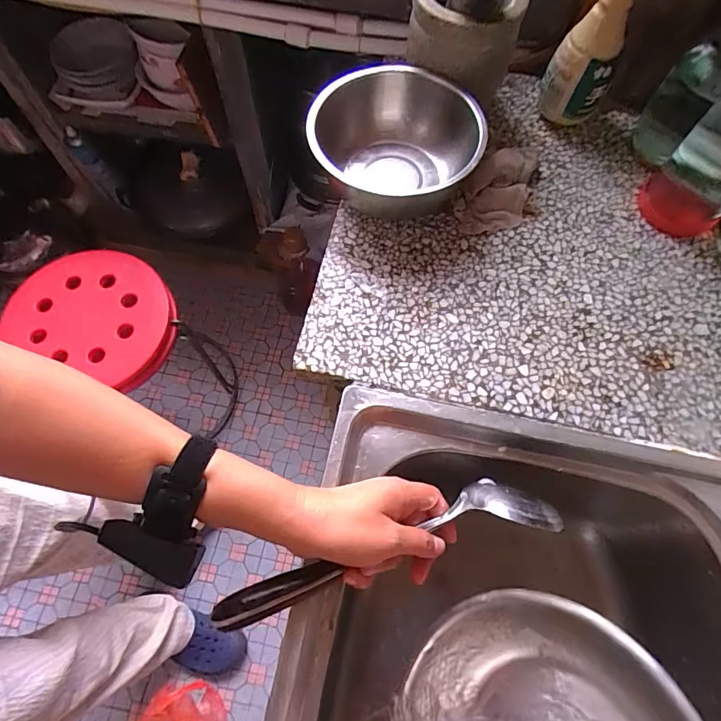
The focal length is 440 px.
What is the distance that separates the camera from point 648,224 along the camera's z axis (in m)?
0.518

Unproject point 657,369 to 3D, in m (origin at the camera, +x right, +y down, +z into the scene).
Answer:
(0.303, 0.009, 0.451)

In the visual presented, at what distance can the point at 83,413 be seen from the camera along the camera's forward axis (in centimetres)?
28.3

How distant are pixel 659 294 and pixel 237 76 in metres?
0.916

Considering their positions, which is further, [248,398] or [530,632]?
[248,398]

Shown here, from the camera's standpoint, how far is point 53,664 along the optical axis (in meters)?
0.627

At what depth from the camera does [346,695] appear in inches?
19.48

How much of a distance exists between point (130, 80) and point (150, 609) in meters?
1.198

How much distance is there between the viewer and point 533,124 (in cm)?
56.8

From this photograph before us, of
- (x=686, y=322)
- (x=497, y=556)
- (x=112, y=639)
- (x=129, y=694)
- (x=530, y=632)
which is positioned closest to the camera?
(x=530, y=632)

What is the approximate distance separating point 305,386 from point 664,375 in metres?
0.946

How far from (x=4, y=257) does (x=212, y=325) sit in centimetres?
55.2

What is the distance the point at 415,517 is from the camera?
0.372 meters

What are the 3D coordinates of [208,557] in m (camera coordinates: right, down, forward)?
(-0.374, 0.485, 1.087)

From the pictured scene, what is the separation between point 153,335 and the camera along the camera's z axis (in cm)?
87.4

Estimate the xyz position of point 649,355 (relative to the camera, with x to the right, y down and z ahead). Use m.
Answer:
(0.298, -0.005, 0.456)

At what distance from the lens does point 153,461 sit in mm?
299

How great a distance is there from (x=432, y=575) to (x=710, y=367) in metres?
0.393

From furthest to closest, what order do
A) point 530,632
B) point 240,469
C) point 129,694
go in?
point 129,694
point 530,632
point 240,469

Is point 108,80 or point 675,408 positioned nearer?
point 675,408

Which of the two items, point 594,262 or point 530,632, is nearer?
point 530,632

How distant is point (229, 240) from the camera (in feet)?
4.361

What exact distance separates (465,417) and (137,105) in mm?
1134
